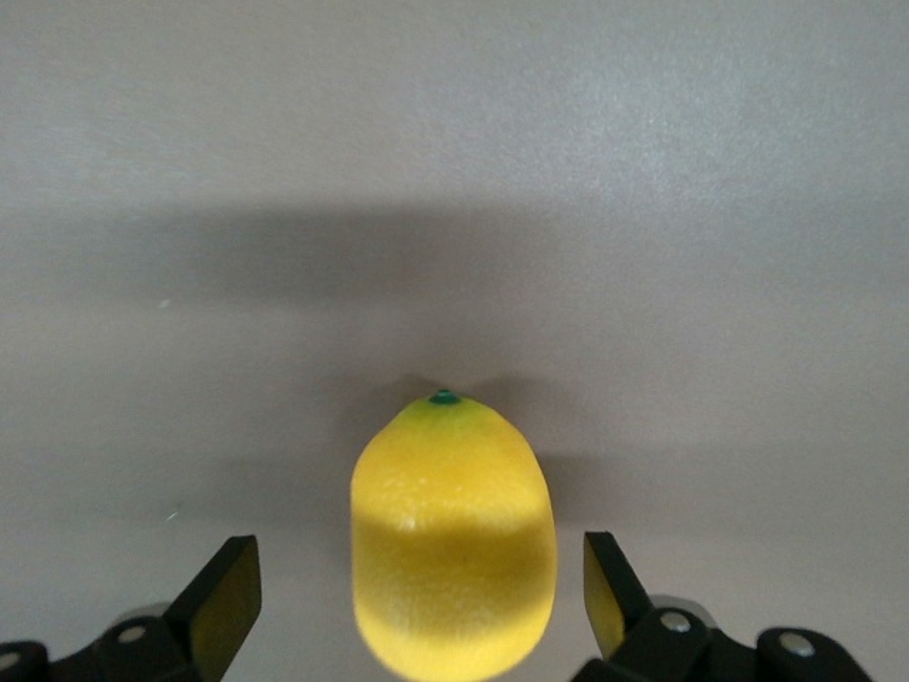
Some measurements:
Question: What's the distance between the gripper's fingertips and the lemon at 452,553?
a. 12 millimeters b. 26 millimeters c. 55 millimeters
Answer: b

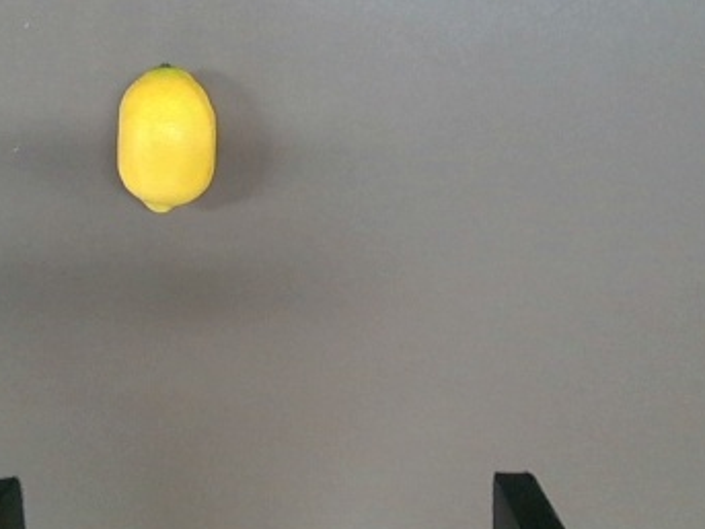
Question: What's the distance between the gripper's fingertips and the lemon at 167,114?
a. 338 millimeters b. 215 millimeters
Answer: a

